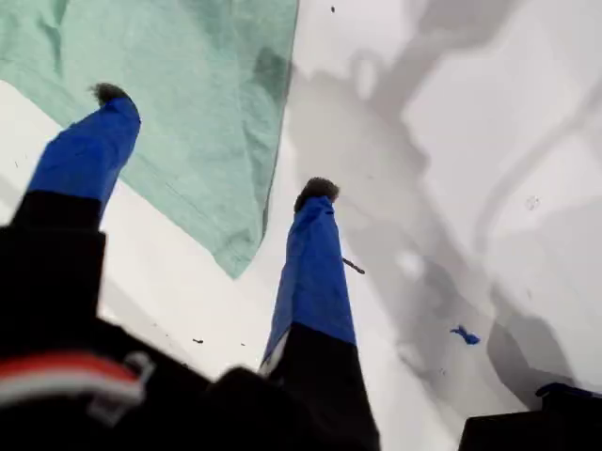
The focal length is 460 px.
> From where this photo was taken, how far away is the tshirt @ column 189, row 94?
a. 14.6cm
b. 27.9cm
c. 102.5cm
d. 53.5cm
b.
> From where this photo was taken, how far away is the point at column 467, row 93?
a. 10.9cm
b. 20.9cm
b.
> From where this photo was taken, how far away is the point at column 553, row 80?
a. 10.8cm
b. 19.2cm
b.
